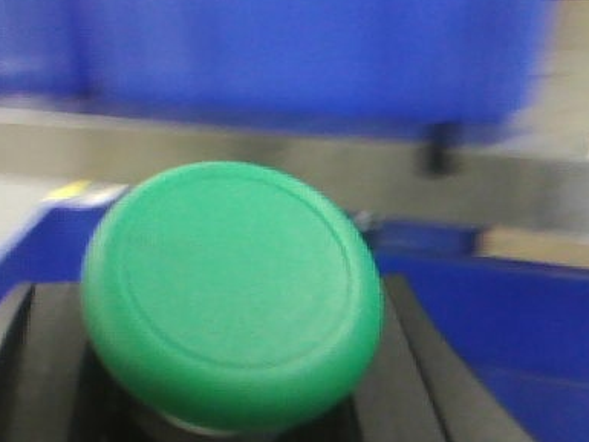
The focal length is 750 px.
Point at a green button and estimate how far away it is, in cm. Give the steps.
Pixel: (234, 302)
Edge pixels: (83, 296), (380, 296)
Span in pixels = 380 − 83 = 297 px
True span ≈ 3.6 cm
Distance = focal length × true span / span in pixels = 750 × 3.6 / 297 = 9.1 cm
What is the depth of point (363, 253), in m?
0.098
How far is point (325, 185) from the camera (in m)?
0.527
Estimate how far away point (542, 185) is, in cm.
48.1
